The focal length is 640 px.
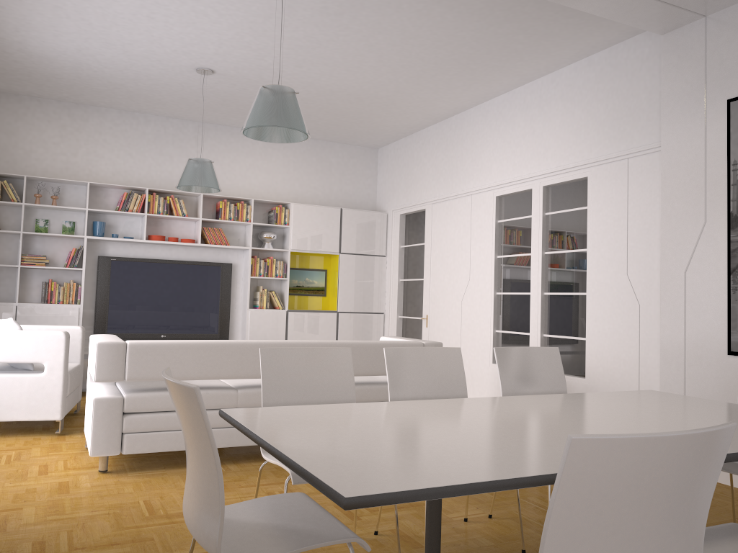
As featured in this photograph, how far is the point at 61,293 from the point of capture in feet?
24.5

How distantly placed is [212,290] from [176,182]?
4.94 feet

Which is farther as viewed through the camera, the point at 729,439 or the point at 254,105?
the point at 254,105

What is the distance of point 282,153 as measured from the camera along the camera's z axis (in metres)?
9.10

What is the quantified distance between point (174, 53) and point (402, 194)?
382 cm

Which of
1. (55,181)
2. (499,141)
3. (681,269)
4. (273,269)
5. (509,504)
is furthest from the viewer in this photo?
(273,269)

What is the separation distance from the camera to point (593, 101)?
584 cm

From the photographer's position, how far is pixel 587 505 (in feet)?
4.02

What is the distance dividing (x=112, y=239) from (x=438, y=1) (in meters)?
4.89

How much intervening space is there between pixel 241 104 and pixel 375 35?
106 inches

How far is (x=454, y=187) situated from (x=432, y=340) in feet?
6.35

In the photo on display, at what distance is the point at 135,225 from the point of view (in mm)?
8094

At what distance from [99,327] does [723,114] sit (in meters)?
6.90

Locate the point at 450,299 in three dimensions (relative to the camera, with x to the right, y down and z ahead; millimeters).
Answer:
(987, 439, 7777)

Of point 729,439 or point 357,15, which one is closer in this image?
point 729,439

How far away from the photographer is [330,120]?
8319 mm

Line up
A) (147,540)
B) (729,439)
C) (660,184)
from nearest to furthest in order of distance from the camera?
(729,439) → (147,540) → (660,184)

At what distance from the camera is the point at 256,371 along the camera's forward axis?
451 cm

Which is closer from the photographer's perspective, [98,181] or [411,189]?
[98,181]

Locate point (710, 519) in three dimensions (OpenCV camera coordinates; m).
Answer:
(1.92, 1.44, 3.59)

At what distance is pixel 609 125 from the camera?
566 cm

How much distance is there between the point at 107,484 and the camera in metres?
3.87

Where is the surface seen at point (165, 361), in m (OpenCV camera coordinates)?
(-1.35, 0.66, 4.25)
